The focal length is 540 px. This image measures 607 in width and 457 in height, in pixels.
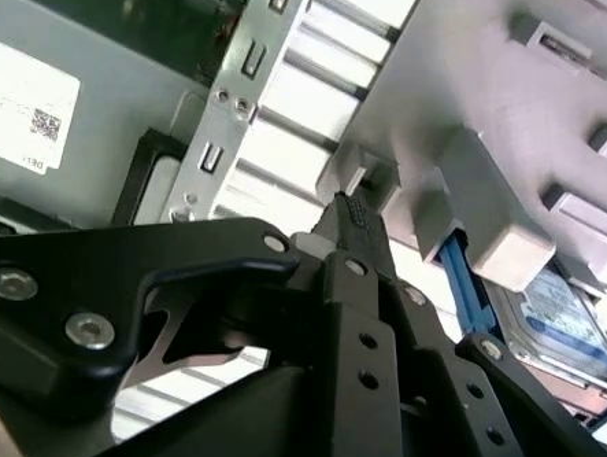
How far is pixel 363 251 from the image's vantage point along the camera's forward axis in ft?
0.44

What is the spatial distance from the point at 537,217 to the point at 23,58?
12.71 inches

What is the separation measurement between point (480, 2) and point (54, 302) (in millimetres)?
311

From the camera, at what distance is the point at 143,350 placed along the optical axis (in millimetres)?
94

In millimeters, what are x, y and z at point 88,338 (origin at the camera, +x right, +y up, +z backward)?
(-29, -15, -72)

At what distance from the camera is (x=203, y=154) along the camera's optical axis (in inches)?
7.63

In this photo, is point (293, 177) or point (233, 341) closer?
point (233, 341)

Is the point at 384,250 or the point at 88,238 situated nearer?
the point at 88,238

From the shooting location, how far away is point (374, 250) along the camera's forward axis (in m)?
0.14

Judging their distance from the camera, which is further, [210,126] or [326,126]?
[326,126]

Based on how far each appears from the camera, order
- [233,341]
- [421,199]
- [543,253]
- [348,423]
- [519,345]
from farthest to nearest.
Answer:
1. [421,199]
2. [519,345]
3. [543,253]
4. [233,341]
5. [348,423]

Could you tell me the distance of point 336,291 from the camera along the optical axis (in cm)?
10.6

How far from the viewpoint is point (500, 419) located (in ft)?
0.29

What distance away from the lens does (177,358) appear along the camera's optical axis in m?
0.10

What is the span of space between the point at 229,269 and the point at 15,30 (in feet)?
0.47

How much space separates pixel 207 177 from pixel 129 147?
35 mm

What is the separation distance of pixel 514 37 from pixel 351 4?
9.8cm

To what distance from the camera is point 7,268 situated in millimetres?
77

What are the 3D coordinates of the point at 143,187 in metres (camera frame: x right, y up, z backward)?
(-0.059, 0.015, -0.203)

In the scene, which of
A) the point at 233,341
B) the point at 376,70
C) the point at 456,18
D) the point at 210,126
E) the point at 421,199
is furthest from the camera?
the point at 421,199

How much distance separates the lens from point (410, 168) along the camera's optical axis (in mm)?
367

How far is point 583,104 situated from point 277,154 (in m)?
0.20

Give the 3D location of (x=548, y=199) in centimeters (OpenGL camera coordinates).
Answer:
(16.6, 1.9, -36.5)
